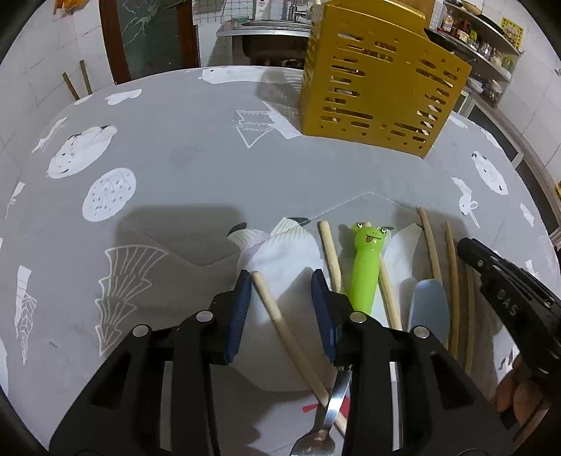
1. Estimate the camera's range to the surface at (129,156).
16.4 centimetres.
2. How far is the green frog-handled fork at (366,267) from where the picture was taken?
11.4 centimetres.
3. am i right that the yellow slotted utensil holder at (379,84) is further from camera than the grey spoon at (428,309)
Yes.
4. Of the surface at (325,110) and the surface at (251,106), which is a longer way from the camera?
The surface at (251,106).
